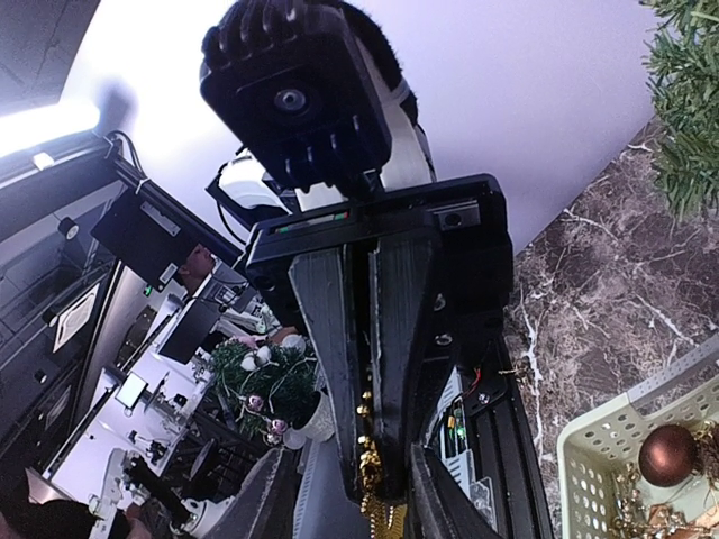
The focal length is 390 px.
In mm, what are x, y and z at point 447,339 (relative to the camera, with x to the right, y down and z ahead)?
(38, 27, 143)

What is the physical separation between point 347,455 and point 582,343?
0.39m

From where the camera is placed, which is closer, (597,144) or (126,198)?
(597,144)

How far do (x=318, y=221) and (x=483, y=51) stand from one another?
0.55 m

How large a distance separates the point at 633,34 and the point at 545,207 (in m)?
0.37

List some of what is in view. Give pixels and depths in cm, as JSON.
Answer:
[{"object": "gold beaded ornament", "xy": [365, 455], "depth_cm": 9.3}, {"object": "cream slotted basket", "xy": [629, 421], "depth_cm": 21.8}]

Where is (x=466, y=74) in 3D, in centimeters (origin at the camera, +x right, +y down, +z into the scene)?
(18.7, -31.1, 54.1)

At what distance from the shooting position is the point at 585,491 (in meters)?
0.22

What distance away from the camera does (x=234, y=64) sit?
0.07 m

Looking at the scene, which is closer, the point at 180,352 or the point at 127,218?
the point at 127,218

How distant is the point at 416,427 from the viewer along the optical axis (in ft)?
0.37

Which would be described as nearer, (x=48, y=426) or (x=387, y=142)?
(x=387, y=142)

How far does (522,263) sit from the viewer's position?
587 millimetres

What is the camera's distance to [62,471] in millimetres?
2322

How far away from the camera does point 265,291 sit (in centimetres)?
15.2

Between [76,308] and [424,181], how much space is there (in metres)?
5.19

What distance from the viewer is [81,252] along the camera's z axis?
386.1 centimetres

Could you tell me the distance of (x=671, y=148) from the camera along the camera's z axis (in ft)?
0.47
